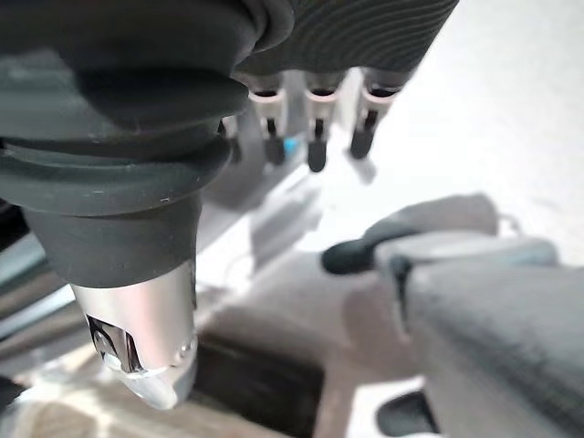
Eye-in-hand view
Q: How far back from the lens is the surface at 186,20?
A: 5.1 cm
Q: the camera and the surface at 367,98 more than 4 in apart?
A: yes
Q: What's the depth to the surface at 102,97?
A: 5.1 cm
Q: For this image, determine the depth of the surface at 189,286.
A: 9.7 cm
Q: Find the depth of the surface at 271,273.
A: 55.6 cm
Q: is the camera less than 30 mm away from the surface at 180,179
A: no
